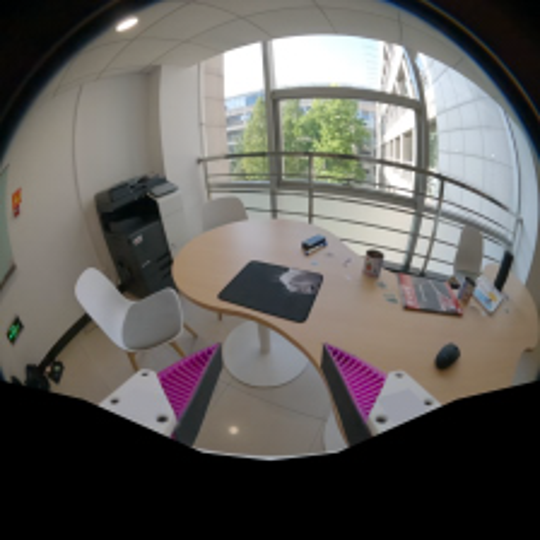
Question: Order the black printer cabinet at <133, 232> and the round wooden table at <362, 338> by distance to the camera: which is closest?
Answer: The round wooden table.

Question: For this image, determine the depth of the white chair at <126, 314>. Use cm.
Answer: 101.5 cm.

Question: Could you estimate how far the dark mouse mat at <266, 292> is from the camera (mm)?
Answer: 680 mm.

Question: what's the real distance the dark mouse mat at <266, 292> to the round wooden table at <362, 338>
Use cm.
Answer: 33.2 cm.

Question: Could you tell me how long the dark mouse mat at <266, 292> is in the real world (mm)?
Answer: 295 mm.

